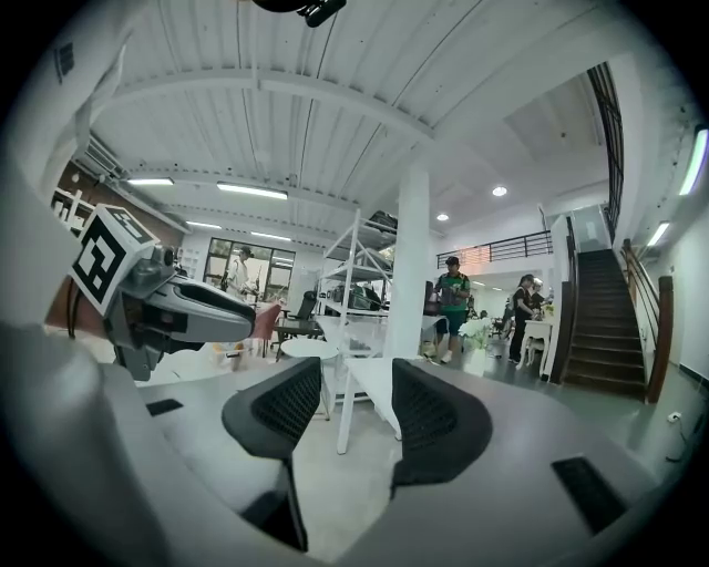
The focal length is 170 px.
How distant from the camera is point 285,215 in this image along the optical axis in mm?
3978

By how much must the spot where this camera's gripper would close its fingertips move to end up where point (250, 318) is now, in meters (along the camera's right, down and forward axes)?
(-0.108, -0.009, 0.057)

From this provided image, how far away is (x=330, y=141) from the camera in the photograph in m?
1.64

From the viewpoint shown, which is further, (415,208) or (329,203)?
(329,203)

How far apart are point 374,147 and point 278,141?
3.916 ft

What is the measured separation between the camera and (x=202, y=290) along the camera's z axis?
0.15 m

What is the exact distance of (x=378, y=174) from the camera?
7.036ft

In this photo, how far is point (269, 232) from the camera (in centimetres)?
459.0

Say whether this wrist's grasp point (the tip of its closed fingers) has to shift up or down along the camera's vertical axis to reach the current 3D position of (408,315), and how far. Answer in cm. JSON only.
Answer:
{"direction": "down", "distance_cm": 27.5}

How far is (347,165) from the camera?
2.05m

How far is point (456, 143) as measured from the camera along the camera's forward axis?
3.721 ft

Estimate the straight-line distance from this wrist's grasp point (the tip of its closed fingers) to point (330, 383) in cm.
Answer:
174.8

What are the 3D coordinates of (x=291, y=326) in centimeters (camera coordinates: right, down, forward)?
(-83.6, 62.3, 205.6)

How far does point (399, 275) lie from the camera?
1535mm

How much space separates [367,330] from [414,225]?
3.805ft

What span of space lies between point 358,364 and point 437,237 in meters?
7.92

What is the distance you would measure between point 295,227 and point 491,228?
6.75 m

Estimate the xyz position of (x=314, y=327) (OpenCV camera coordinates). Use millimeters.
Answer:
(-584, 678, 2231)

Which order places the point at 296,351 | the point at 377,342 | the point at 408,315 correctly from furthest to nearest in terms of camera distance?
the point at 377,342 → the point at 408,315 → the point at 296,351

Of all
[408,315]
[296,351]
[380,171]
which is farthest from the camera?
[380,171]

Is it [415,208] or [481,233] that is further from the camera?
[481,233]

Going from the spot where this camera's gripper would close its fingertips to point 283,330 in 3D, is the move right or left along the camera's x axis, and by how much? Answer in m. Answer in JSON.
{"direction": "left", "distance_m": 0.893}

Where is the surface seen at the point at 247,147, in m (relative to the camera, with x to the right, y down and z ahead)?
(-1.462, -1.758, 1.679)

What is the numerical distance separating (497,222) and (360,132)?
19.856 feet

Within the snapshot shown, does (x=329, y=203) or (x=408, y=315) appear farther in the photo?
(x=329, y=203)

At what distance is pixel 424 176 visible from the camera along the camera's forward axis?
160.7 cm

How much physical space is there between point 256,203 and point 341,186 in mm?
2310
